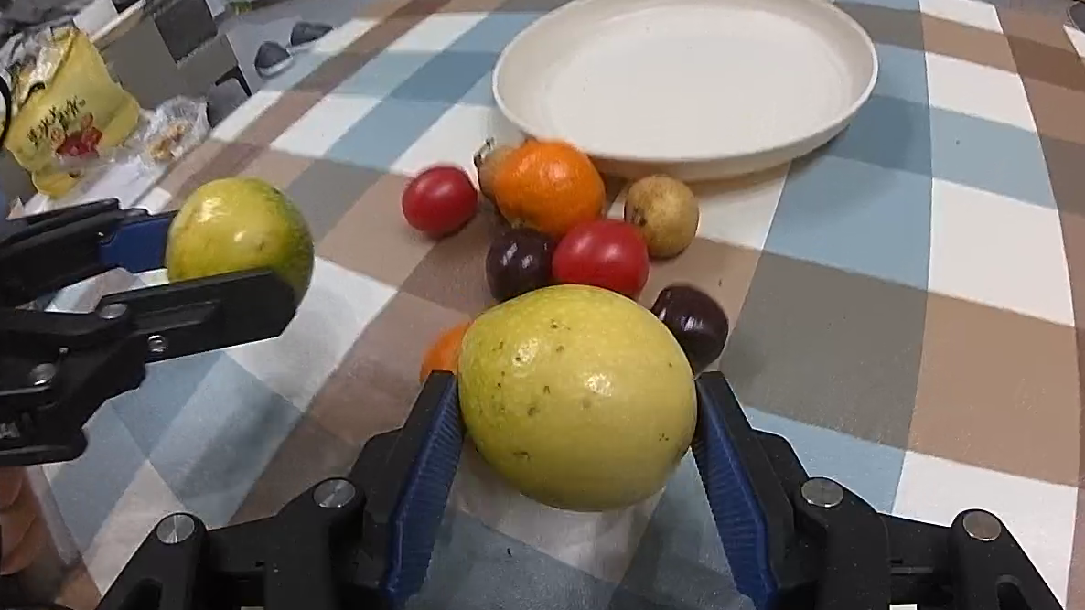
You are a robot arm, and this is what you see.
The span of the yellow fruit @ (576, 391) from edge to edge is 4.6 centimeters.
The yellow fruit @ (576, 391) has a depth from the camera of 9.5 centimeters.
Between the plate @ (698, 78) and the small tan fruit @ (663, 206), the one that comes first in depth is the small tan fruit.
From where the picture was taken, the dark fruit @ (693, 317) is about 16.4 centimeters away.
